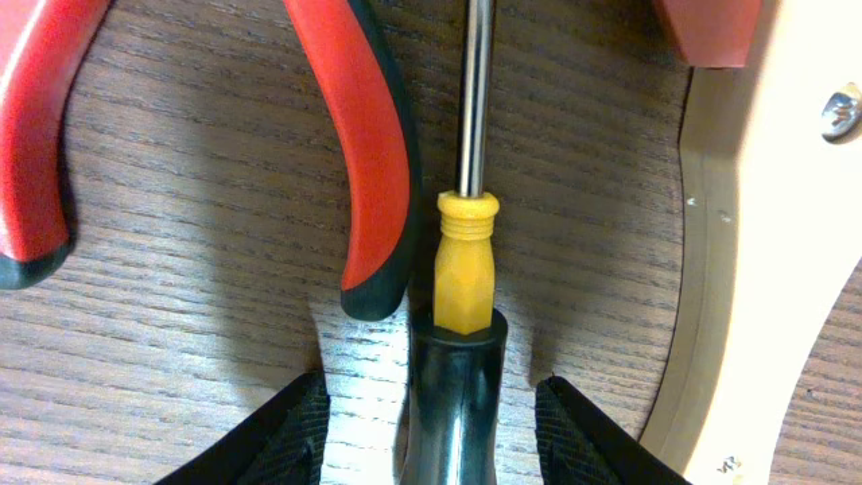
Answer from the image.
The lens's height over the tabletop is 8.0 cm.
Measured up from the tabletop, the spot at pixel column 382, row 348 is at 0.0 cm.
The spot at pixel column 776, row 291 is 1.6 cm above the tabletop.
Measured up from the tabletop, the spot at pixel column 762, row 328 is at 1.7 cm.
